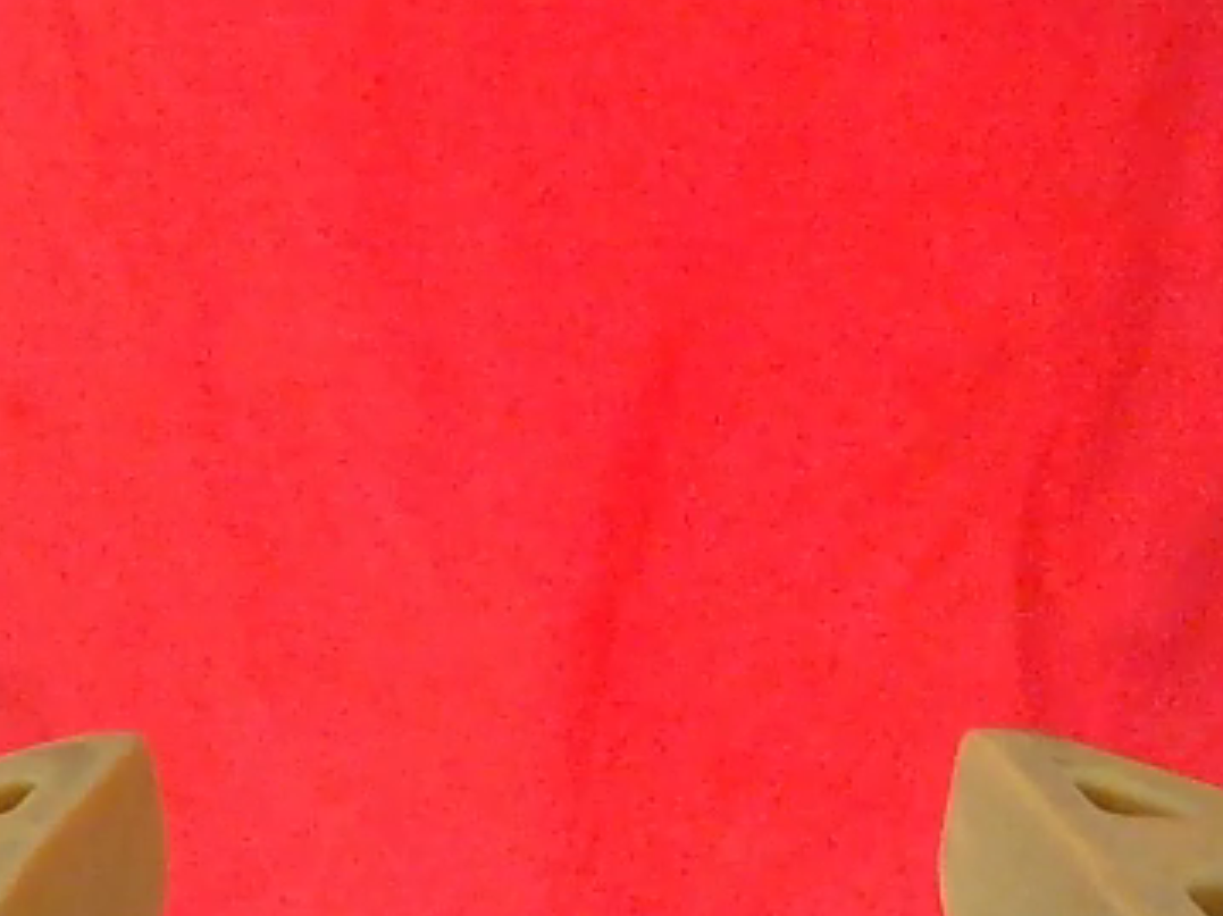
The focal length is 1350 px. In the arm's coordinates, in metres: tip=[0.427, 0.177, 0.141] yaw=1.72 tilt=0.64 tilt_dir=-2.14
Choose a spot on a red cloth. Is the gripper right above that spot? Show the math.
Red cloth: pixel (546, 185)
Going straight down, the gripper lands at: (967, 488)
Offset right in the image ~ -0.073 m
Offset up in the image ~ 0.047 m
Image right, in the arm's axes = (cos(yaw), sin(yaw)) = (cos(1.72), sin(1.72)) = (-0.149, 0.989)
Image up, in the arm's axes = (-sin(yaw), cos(yaw)) = (-0.989, -0.149)
Move = offset right * image right + offset up * image up = -0.073 * (-0.149, 0.989) + 0.047 * (-0.989, -0.149) = (-0.036, -0.079) m
Target = tip + move = (0.427, 0.177) + (-0.036, -0.079) = (0.391, 0.098) m
Length of the move = sqrt((-0.036)**2 + (-0.079)**2) = 0.087 m
Lined up (within 0.02 m)? 0.087 >= 0.02, so no
